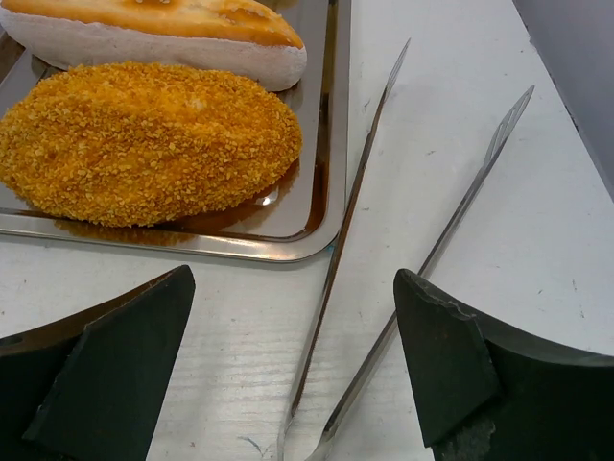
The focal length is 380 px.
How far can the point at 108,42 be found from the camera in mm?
233

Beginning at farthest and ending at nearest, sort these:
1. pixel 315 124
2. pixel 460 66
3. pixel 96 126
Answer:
1. pixel 460 66
2. pixel 315 124
3. pixel 96 126

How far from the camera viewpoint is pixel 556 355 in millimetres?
69

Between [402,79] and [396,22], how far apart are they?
8.0 centimetres

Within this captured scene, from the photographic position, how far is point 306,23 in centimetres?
32.1

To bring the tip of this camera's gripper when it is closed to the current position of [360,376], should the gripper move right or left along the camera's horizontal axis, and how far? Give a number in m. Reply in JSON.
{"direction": "right", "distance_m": 0.033}

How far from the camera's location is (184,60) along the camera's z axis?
23.9 centimetres

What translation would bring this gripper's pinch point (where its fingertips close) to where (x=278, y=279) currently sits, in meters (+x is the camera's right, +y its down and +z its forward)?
(-0.009, 0.007, 0.058)

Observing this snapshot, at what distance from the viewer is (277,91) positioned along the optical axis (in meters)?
0.275

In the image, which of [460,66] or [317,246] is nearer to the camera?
[317,246]

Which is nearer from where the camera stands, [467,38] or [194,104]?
[194,104]

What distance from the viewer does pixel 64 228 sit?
0.673 feet

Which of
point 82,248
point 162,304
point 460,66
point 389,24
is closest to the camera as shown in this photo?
point 162,304

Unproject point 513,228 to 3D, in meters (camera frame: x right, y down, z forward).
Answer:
(0.132, -0.005, 0.238)

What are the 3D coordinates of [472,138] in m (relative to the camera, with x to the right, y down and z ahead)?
(0.121, -0.071, 0.273)

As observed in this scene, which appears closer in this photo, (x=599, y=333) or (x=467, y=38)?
(x=599, y=333)

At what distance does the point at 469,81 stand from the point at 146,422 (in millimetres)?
322

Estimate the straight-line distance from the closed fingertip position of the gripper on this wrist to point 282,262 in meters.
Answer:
0.060

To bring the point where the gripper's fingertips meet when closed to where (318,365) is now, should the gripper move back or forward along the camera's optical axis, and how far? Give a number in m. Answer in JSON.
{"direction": "forward", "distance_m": 0.038}

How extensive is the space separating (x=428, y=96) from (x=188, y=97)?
189mm

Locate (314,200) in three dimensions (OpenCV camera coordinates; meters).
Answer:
(0.004, -0.022, 0.233)

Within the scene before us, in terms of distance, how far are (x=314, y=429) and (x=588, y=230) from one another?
214 mm

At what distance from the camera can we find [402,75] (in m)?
0.301

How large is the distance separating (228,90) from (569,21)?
1.137 feet

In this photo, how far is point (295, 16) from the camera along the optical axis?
1.066ft

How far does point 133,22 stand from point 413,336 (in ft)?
0.800

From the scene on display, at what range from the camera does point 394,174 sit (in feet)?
0.820
